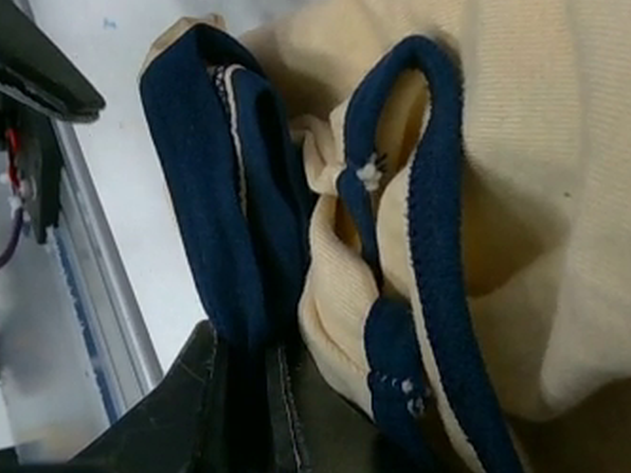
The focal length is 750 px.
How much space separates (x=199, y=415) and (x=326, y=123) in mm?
56

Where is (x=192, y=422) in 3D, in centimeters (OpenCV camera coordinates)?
(-1.4, 2.2, 8.7)

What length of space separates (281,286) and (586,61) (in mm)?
65

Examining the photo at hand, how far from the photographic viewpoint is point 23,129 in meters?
0.397

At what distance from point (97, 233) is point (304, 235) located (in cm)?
20.4

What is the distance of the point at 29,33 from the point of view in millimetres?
132

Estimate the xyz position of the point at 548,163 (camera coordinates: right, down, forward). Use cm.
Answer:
(2.6, -0.8, 8.4)

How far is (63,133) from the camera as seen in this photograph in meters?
0.346

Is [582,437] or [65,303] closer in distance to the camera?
[582,437]

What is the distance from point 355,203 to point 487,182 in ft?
0.072

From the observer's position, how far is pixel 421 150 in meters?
0.091

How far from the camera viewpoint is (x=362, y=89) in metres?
0.101

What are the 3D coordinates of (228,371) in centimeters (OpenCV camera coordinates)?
(-1.3, 2.0, 11.3)

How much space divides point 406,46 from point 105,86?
8.20 inches

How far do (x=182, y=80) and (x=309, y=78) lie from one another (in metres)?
0.022

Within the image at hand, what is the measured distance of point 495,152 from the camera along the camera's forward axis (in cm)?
8.7

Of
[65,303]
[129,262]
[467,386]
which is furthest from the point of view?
[65,303]

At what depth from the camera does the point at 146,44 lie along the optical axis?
0.226 m

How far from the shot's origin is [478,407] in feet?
0.283

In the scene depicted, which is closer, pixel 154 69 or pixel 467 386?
pixel 467 386

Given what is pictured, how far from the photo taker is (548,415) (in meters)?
0.089

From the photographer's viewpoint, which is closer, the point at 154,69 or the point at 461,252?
the point at 461,252

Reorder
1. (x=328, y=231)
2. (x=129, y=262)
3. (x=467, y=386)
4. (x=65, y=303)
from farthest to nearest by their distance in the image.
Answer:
1. (x=65, y=303)
2. (x=129, y=262)
3. (x=328, y=231)
4. (x=467, y=386)
